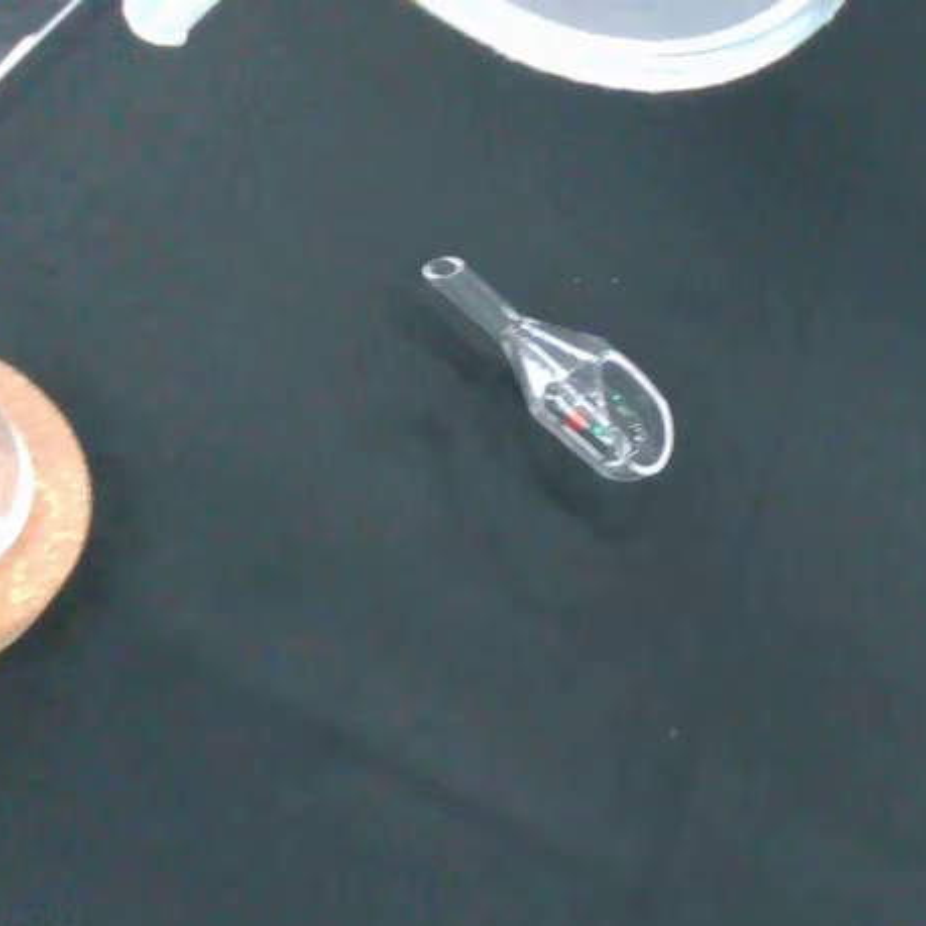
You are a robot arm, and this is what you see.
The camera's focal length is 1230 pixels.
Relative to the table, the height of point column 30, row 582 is 1.1 in.
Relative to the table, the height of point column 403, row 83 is 0.0 in.
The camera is 13.3 in above the table.
